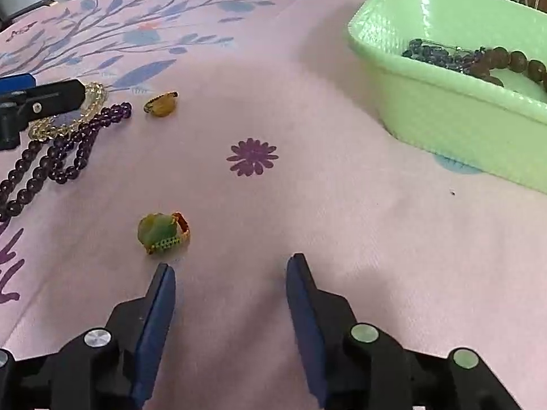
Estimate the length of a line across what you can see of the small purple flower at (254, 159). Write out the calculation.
Physical span ~ 2.1 cm
Edge pixels: (233, 153), (273, 165)
Apparent span = sqrt((273 - 233)**2 + (165 - 153)**2) = 42 px
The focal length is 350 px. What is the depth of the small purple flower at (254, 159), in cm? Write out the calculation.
Distance from the camera = focal length * physical span / apparent span = 350 * 2.1 / 42 = 17.5 cm
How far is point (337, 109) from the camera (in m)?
0.19
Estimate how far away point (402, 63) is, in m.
0.12
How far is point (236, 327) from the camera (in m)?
0.11
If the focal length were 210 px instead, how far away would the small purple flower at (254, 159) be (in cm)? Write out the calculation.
Distance from the camera = focal length * physical span / apparent span = 210 * 2.1 / 42 = 10.5 cm
